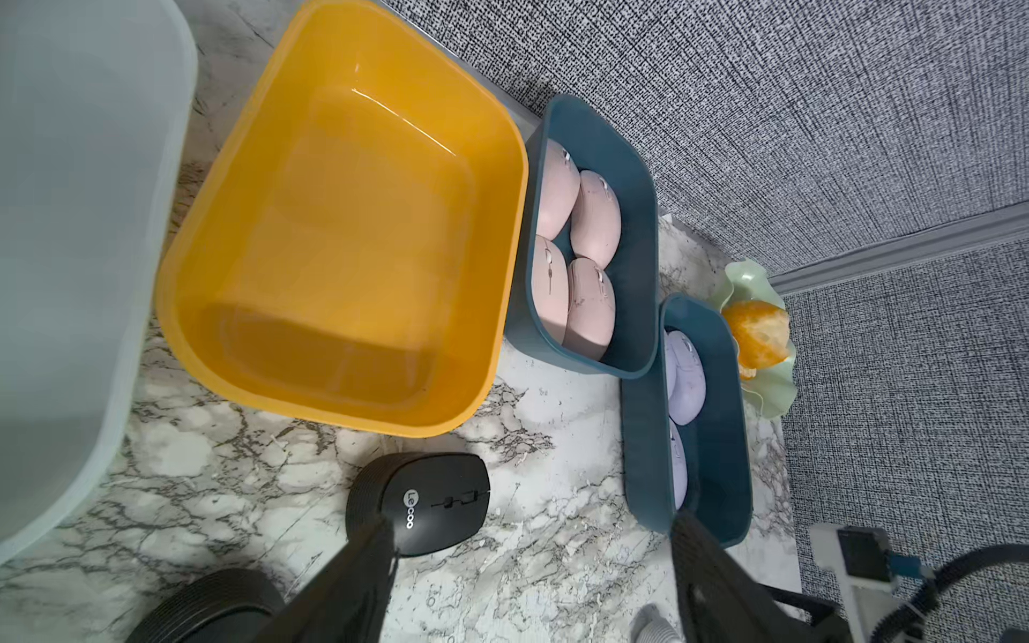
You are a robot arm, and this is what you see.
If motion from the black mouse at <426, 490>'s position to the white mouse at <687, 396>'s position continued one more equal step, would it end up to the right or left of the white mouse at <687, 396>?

right

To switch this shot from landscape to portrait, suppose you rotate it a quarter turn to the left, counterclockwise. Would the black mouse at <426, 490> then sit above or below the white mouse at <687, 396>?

below

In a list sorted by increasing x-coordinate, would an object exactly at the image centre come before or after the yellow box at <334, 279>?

after

